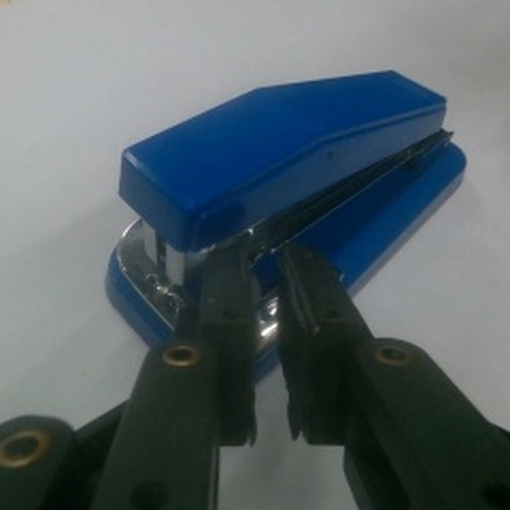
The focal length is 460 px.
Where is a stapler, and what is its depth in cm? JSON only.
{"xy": [317, 164], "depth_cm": 10.5}
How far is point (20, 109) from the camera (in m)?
0.190
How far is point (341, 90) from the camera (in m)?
0.126
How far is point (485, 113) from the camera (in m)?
0.204
